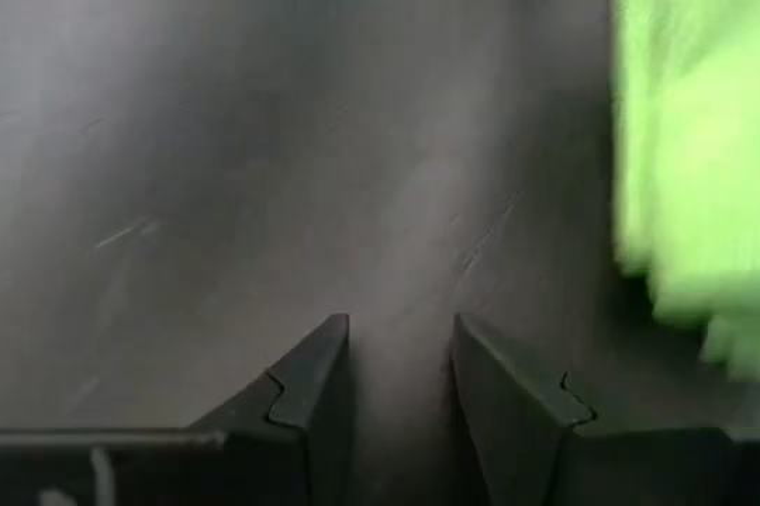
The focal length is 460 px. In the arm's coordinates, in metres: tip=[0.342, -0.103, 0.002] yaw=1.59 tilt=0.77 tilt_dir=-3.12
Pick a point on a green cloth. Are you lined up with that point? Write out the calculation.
Green cloth: pixel (719, 290)
Where the gripper would land if it went straight down: (401, 349)
Error right in the picture ≈ 0.073 m
Error up in the picture ≈ 0.009 m
Picture right, in the arm's axes = (cos(yaw), sin(yaw)) = (cos(1.59), sin(1.59)) = (-0.019, 1.000)
Picture up, in the arm's axes = (-sin(yaw), cos(yaw)) = (-1.000, -0.019)
Move = error right × picture right + error up × picture up = 0.073 × (-0.019, 1.000) + 0.009 × (-1.000, -0.019) = (-0.010, 0.073) m
Goal = tip + move = (0.342, -0.103) + (-0.010, 0.073) = (0.332, -0.030) m
Distance to move = √((-0.010)² + 0.073²) = 0.074 m
Lined up (within 0.02 m)? 0.074 ≥ 0.02, so no
